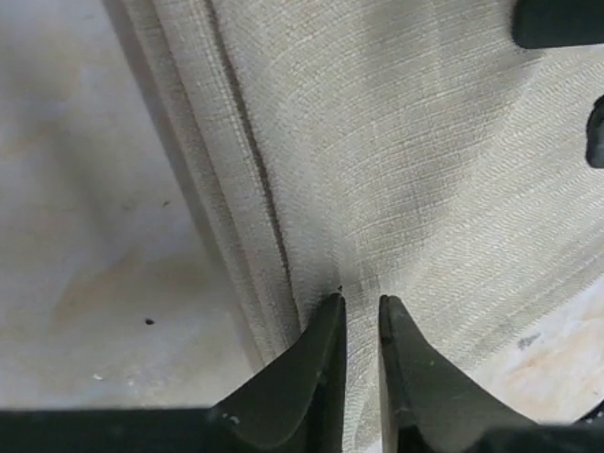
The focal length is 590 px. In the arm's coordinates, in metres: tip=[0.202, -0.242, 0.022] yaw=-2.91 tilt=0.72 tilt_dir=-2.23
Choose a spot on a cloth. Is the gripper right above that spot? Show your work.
Cloth: pixel (379, 133)
Spot straight below the gripper: (343, 295)
Offset right in the picture ≈ 0.007 m
Offset up in the picture ≈ 0.044 m
Picture right, in the arm's axes = (cos(yaw), sin(yaw)) = (cos(-2.91), sin(-2.91)) = (-0.973, -0.230)
Picture up, in the arm's axes = (-sin(yaw), cos(yaw)) = (0.230, -0.973)
Move = offset right × picture right + offset up × picture up = 0.007 × (-0.973, -0.230) + 0.044 × (0.230, -0.973) = (0.003, -0.044) m
Goal = tip + move = (0.202, -0.242) + (0.003, -0.044) = (0.205, -0.286) m
Distance to move = √(0.003² + (-0.044)²) = 0.044 m
Lined up (within 0.02 m)? 0.044 ≥ 0.02, so no
